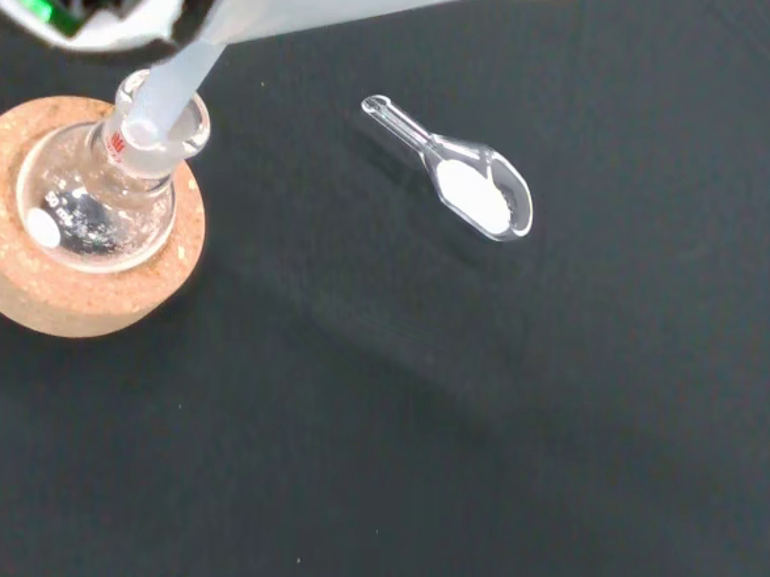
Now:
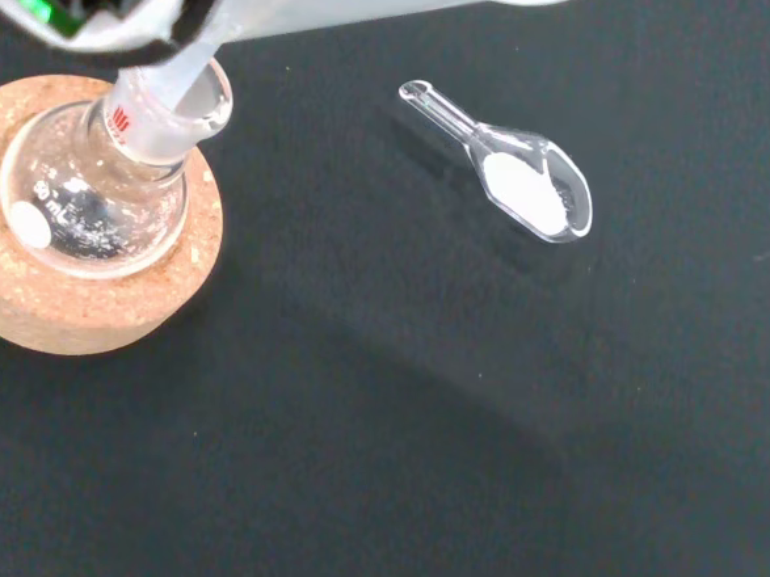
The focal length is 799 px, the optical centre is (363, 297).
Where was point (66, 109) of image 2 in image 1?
[72, 129]
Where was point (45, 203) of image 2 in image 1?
[55, 210]
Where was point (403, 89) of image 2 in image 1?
[365, 103]
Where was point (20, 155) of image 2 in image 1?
[33, 168]
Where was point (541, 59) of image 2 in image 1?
[491, 74]
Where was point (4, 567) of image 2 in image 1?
[20, 516]
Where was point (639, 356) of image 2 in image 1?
[573, 342]
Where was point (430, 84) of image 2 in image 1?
[389, 99]
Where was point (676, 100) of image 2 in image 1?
[615, 110]
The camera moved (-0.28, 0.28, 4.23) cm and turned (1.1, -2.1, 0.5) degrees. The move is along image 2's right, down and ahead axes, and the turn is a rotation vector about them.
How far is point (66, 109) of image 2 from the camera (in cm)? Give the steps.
In image 1: (72, 129)
Lens distortion: small
With the camera's turn undone = (72, 129) rotated by (-1.1, 2.1, -0.5) degrees = (104, 149)
Disparity in y = 149 - 109 = 40 px
Pixels from centre = 149 - 297 = -148 px
Depth = (focal length * move down - pixels from centre * move ahead) / disparity = (799 * 0.28 - (-148) * 4.23) / 40 = (223.72 - (-626.04)) / 40 = 849.76 / 40 = 21.2 cm
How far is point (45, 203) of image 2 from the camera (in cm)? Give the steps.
In image 1: (55, 210)
Lens distortion: small
With the camera's turn undone = (55, 210) rotated by (-1.1, 2.1, -0.5) degrees = (88, 229)
Disparity in x = 88 - 45 = 43 px
Pixels from centre = 88 - 363 = -275 px
Depth = (focal length * move right - pixels from centre * move ahead) / disparity = (799 * (-0.28) - (-275) * 4.23) / 43 = (-223.72 - (-1163.25)) / 43 = 939.53 / 43 = 21.8 cm
